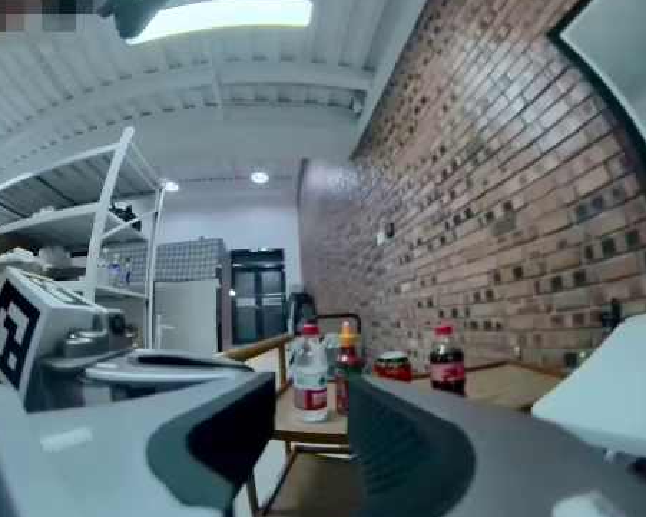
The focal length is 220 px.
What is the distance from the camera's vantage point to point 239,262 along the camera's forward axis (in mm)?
6134

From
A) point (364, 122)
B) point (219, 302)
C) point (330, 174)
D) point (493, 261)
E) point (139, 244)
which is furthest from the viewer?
point (330, 174)

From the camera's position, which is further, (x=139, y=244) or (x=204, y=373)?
(x=139, y=244)

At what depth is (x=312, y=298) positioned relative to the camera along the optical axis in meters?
4.58

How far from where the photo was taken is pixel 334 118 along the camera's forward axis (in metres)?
1.93

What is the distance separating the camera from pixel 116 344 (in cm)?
11.9

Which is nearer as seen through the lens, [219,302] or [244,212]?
[219,302]

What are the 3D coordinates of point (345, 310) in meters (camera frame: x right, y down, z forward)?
(0.280, 0.619, 2.548)

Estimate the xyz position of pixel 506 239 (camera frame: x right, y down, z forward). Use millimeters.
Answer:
(681, -75, 675)

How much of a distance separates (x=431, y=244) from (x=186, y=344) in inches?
97.87

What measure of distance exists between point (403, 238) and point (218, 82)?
1.86m

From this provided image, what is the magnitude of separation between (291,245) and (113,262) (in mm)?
5391

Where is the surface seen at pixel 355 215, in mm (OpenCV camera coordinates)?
(335, -436, 2163)

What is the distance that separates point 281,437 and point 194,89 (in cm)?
249.2

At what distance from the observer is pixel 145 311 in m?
1.18

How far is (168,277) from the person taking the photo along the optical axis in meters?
2.16

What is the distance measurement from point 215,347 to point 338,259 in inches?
70.88

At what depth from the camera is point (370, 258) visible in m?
1.86

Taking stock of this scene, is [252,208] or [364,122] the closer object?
[364,122]

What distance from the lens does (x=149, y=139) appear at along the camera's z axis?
160.1cm

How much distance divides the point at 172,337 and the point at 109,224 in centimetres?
159.7

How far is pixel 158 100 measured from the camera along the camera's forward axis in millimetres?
1512

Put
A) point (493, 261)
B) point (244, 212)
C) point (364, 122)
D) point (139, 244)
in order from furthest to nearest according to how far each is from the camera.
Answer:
point (244, 212), point (364, 122), point (139, 244), point (493, 261)
